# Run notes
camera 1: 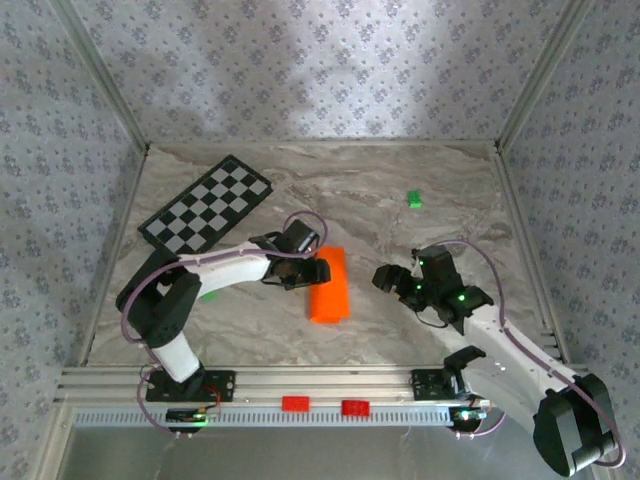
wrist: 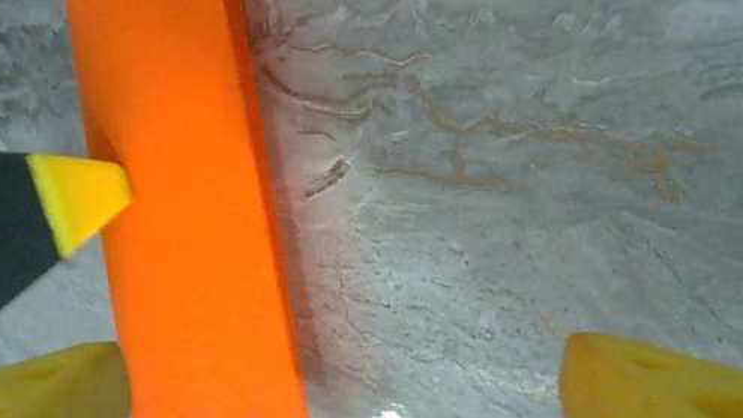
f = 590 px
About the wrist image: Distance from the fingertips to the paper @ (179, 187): 13 centimeters.
